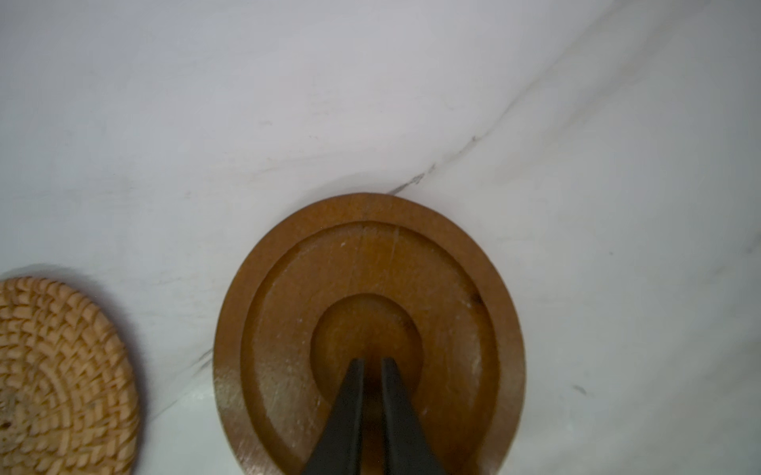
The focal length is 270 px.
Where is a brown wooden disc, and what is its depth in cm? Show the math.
Location: (366, 279)
Edge pixels: (216, 334), (521, 334)
Apparent span = 521 - 216 = 305 px
True span ≈ 10.4 cm
Depth = focal length * true span / apparent span = 270 * 10.4 / 305 = 9.2 cm
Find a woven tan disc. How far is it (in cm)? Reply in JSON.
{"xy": [67, 384], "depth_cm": 10.2}
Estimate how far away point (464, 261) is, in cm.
9.3
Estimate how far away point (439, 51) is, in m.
0.11
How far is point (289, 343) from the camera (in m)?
0.10
